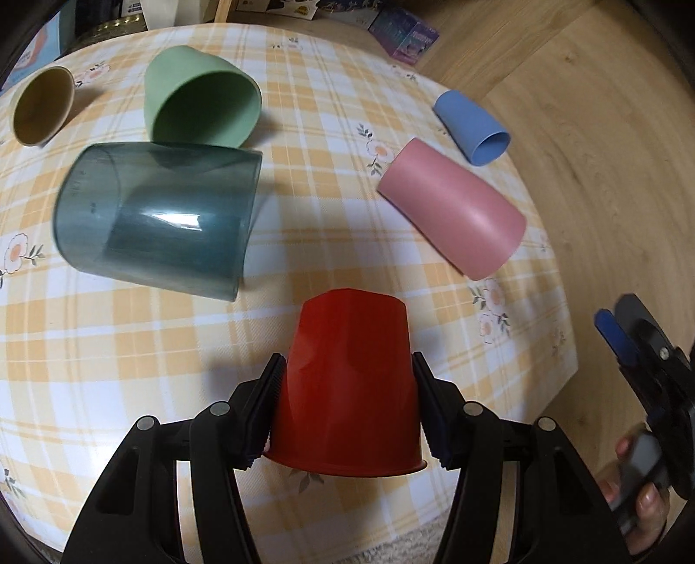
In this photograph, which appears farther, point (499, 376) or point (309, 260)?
point (499, 376)

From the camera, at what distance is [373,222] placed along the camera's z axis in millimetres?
194

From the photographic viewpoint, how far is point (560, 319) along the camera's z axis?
12.27 inches

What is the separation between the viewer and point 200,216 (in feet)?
0.257

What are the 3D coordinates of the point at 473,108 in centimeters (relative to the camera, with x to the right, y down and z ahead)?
(16.8, -23.9, 26.6)

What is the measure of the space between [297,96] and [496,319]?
28.8 centimetres

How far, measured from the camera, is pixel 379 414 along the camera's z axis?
0.078 meters

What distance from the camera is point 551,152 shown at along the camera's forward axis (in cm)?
33.5

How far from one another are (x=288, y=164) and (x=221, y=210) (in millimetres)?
116

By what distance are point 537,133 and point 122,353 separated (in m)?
0.637

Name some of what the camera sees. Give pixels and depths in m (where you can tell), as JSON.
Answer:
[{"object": "green cup", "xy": [200, 103], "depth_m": 0.138}, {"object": "clear grey-blue cup", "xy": [157, 221]}, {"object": "red cup", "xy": [347, 385], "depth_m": 0.081}, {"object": "olive cup", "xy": [41, 106]}]

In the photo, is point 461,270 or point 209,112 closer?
point 209,112

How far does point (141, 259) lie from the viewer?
7.9 centimetres

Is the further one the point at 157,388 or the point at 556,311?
the point at 556,311

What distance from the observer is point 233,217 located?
8.2 centimetres

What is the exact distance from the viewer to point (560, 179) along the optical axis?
33.5 centimetres

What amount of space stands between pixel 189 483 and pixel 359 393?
0.365 ft

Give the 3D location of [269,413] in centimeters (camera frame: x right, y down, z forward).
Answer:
(-2.8, 4.6, 8.7)
